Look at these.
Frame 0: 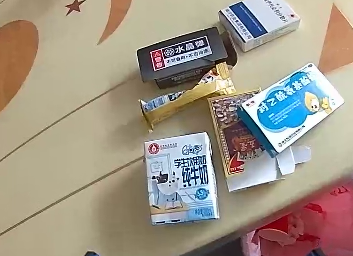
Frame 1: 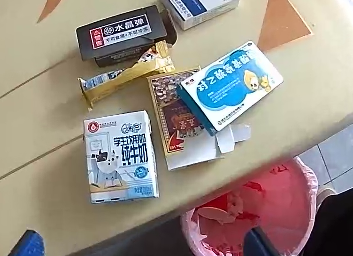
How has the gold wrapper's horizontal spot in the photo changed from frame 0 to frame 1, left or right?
left
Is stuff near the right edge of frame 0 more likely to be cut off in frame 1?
no
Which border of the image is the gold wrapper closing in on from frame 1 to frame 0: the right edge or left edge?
right edge
